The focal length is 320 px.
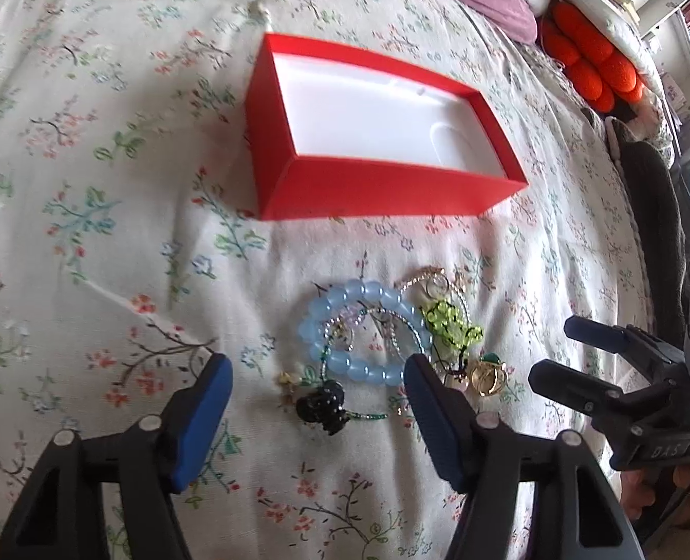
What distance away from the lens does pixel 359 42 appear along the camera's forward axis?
0.234 metres

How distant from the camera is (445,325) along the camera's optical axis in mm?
187

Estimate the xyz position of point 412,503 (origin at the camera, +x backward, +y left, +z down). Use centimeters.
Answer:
(-14.4, -4.2, 12.6)

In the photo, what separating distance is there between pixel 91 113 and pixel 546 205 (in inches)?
16.32

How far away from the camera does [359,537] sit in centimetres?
12.7

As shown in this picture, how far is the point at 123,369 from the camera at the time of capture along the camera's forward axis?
106 mm

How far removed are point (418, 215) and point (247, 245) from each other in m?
0.117

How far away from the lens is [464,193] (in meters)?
0.184

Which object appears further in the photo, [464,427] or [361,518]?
[361,518]

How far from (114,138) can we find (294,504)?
0.692 feet

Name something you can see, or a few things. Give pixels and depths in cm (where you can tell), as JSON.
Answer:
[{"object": "light-blue bead bracelet", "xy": [355, 331]}, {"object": "empty red box", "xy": [380, 197], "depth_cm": 16.5}, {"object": "dark ornament", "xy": [322, 406], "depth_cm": 13.1}, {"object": "green stone", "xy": [486, 375], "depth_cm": 19.9}]

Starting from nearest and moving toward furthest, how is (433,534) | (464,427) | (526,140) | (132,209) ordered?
(464,427)
(132,209)
(433,534)
(526,140)

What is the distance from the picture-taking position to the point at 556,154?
1.196 ft

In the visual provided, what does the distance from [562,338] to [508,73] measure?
0.362 metres

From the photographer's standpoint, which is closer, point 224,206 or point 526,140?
point 224,206

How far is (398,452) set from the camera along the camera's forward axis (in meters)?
0.152

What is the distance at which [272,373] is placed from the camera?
0.140 metres

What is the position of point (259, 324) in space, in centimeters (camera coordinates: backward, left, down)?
(-14.3, 4.0, 2.1)
